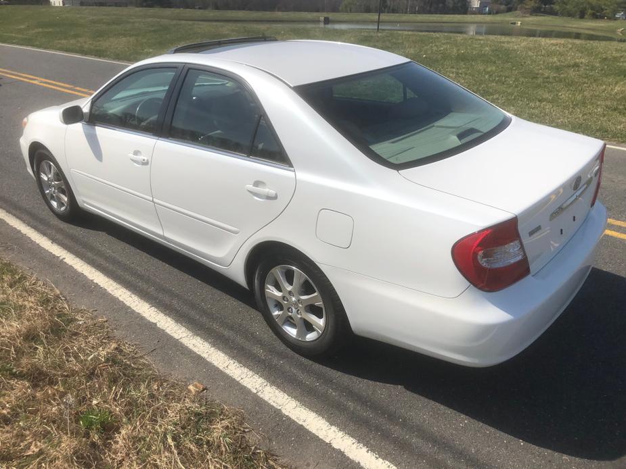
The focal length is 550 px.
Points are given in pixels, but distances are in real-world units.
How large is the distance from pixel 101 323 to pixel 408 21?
63.2m

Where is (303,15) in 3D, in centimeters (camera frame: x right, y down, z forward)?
(-122, -2825, 7088)

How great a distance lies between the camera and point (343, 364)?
320 centimetres

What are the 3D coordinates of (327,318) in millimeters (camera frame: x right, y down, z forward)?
(77, 456, 2980)

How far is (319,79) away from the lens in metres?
3.21

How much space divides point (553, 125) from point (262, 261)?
270 inches

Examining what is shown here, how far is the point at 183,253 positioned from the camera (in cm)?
384

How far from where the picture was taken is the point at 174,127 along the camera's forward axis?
11.9ft

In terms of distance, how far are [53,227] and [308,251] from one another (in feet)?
10.6

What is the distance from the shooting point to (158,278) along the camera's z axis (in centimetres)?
418

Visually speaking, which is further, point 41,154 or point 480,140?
point 41,154

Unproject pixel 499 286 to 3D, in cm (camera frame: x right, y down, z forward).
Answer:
(82, 23, 244)

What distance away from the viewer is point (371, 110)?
124 inches

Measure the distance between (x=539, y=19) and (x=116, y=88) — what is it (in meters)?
79.7

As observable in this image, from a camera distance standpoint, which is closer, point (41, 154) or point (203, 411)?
point (203, 411)

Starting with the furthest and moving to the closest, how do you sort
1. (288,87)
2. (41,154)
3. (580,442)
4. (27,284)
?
(41,154), (27,284), (288,87), (580,442)

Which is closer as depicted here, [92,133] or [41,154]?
[92,133]

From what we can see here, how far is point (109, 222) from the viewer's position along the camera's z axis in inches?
204

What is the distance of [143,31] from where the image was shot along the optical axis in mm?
23312

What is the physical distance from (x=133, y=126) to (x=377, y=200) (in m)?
2.16

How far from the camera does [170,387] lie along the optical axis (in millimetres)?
2949

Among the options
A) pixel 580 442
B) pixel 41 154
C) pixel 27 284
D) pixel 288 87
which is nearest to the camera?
pixel 580 442

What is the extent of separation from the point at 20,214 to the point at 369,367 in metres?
3.96
